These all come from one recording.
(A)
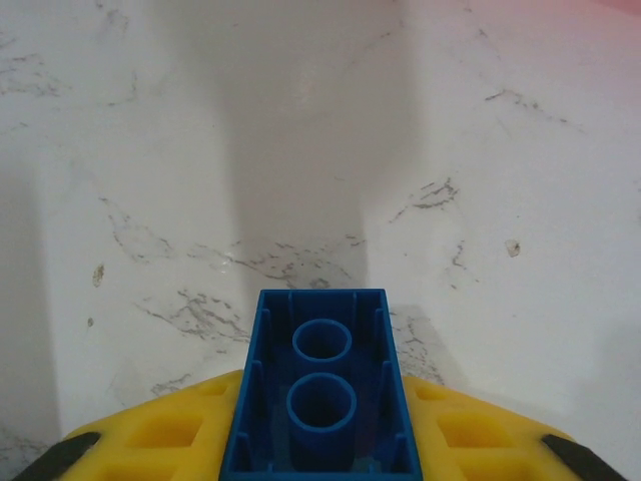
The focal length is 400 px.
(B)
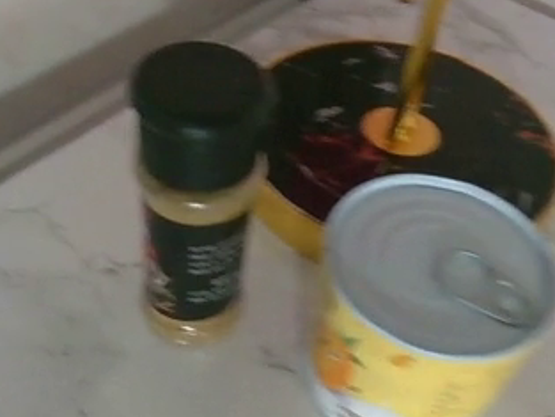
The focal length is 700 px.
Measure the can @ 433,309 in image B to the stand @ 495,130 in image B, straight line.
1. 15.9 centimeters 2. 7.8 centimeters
1
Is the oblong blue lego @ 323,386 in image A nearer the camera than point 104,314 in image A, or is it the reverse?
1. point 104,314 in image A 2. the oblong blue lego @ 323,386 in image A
2
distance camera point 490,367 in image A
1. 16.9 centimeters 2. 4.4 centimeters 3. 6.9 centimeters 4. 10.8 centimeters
4
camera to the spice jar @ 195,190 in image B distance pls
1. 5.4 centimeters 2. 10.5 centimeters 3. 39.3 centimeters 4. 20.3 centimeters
4
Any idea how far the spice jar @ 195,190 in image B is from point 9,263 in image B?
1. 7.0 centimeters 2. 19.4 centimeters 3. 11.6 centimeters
3
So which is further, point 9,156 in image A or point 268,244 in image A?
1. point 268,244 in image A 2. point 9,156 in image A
2
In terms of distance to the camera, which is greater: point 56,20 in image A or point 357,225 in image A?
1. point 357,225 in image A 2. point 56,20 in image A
2
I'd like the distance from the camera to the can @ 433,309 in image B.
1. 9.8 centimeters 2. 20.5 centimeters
2
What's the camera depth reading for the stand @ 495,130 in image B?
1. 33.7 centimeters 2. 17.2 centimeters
1
